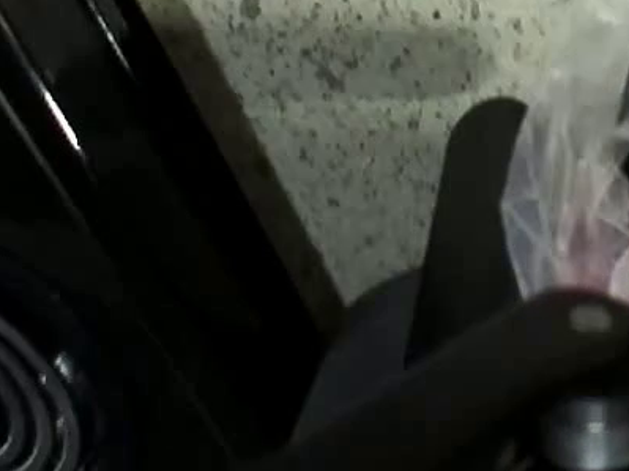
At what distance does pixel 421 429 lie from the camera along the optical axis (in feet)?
0.344

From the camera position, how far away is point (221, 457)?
0.513 metres

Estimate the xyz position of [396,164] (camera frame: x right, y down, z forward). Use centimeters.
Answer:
(3.3, -2.8, 46.2)

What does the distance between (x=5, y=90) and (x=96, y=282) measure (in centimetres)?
8.6

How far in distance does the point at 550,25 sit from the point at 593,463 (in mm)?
308

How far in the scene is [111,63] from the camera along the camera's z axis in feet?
1.459

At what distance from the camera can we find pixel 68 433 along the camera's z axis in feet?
1.741

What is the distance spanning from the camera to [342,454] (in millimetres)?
103

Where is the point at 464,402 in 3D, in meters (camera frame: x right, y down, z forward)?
(0.014, 0.015, 0.108)

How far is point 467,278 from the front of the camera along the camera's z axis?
1.110ft

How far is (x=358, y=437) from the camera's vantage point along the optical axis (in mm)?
105

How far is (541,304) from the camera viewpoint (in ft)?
0.392

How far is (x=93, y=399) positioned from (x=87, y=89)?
0.143 metres

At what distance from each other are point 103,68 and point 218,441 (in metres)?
0.163

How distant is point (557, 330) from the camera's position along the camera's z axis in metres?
0.116

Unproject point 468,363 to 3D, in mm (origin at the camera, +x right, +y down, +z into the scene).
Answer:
(15, 12, 114)
